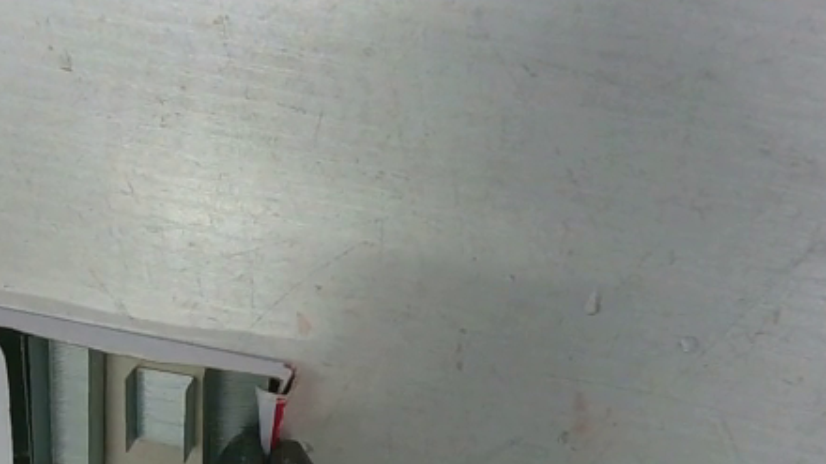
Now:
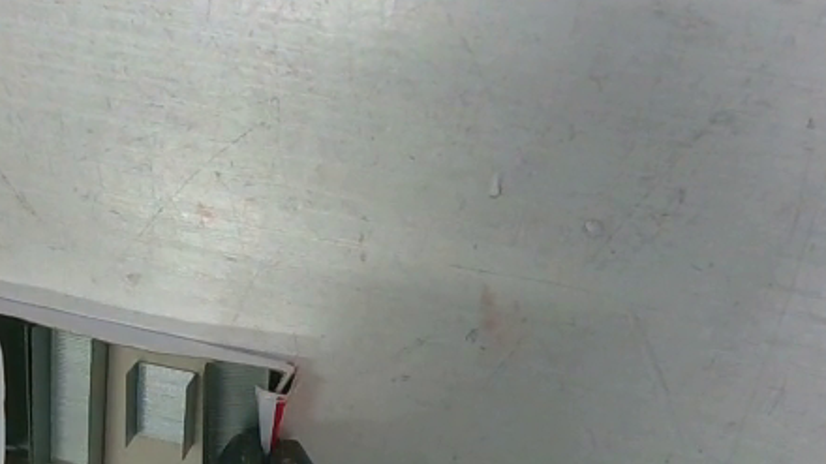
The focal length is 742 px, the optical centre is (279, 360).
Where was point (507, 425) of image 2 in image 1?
out of view
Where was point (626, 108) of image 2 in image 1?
[726, 236]
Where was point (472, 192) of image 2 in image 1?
[570, 309]
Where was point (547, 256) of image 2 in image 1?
[640, 368]
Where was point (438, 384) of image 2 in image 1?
out of view
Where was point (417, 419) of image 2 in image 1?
out of view
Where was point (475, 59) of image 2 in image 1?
[580, 189]
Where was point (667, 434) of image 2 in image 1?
out of view
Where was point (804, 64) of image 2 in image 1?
out of view
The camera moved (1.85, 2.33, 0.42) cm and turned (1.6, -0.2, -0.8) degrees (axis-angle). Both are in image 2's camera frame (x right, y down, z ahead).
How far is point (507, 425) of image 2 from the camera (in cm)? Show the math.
In image 1: out of view, so can't triangulate
Depth ≈ 13.8 cm
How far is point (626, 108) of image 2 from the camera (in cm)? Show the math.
In image 1: (726, 236)
Lens distortion: small
Corrected for the turn = (726, 236) rotated by (-1.6, 0.2, 0.8) degrees = (729, 263)
Disparity in y = 263 - 108 = 155 px
Pixels from centre = 263 - 360 = -97 px
Depth = (focal length * move down - pixels from centre * move ahead) / disparity = (742 * 2.33 - (-97) * 0.42) / 155 = (1728.86 - (-40.74)) / 155 = 1769.6 / 155 = 11.4 cm
